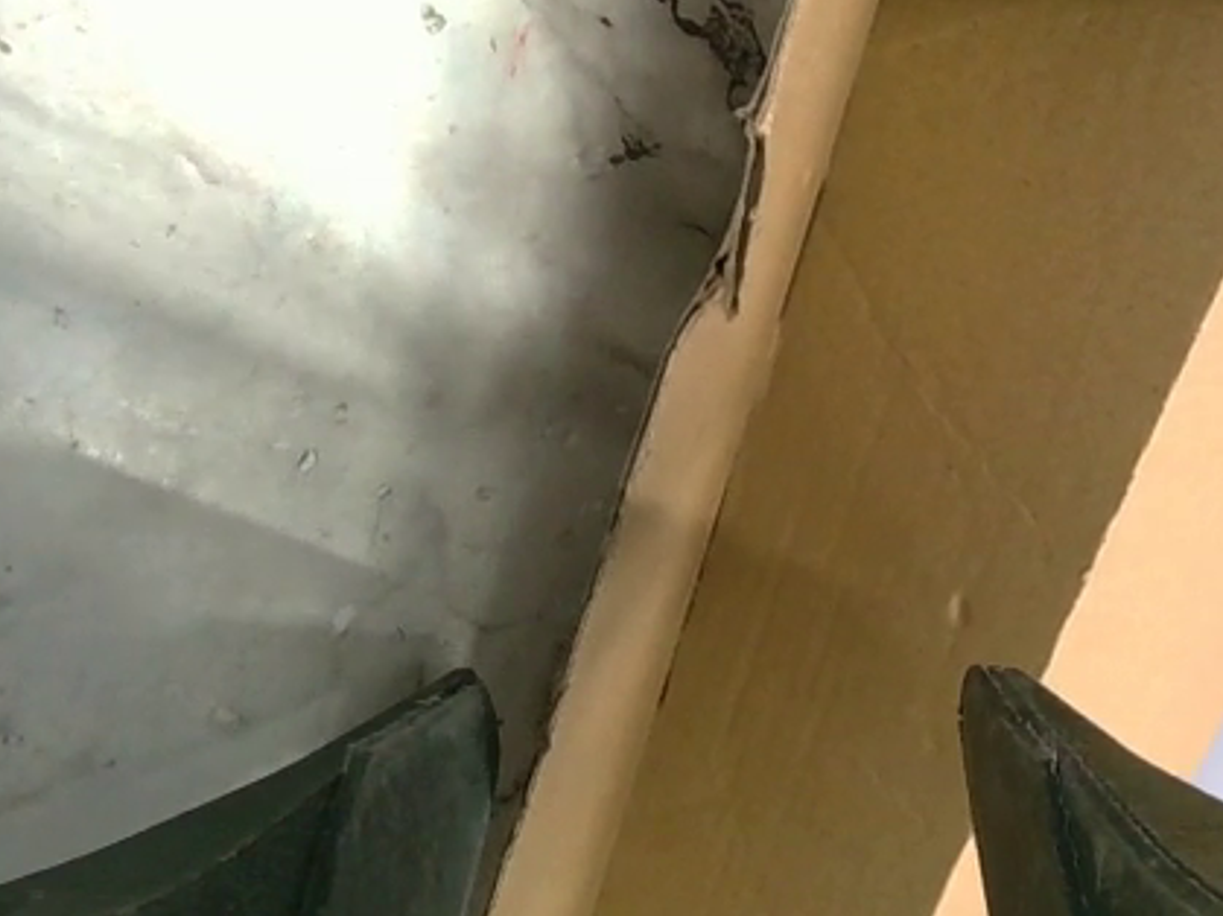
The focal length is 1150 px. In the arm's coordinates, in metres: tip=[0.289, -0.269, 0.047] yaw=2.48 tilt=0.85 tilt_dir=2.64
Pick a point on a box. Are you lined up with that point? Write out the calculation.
Box: pixel (1110, 223)
Spot straight below the gripper: (618, 612)
Offset right in the image ≈ 0.057 m
Offset up in the image ≈ 0.048 m
Image right, in the arm's axes = (cos(yaw), sin(yaw)) = (cos(2.48), sin(2.48)) = (-0.789, 0.614)
Image up, in the arm's axes = (-sin(yaw), cos(yaw)) = (-0.614, -0.789)
Move = offset right × image right + offset up × image up = 0.057 × (-0.789, 0.614) + 0.048 × (-0.614, -0.789) = (-0.074, -0.003) m
Goal = tip + move = (0.289, -0.269) + (-0.074, -0.003) = (0.215, -0.272) m
Distance to move = √((-0.074)² + (-0.003)²) = 0.074 m
Lined up (within 0.02 m)? 0.074 ≥ 0.02, so no
